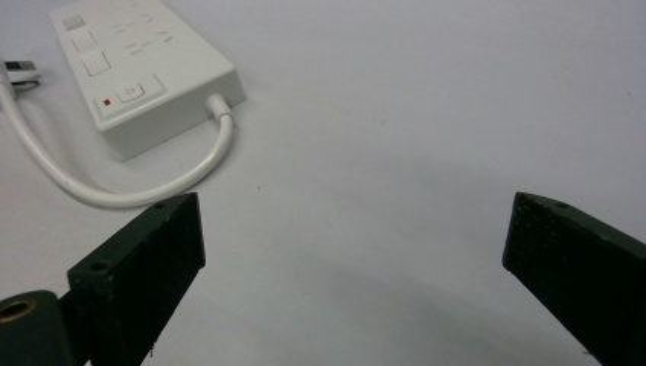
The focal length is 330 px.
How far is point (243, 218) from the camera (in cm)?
16.2
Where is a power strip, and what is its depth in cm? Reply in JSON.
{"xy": [148, 69], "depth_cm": 21.3}
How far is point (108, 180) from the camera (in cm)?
18.8
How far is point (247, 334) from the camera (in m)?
0.128
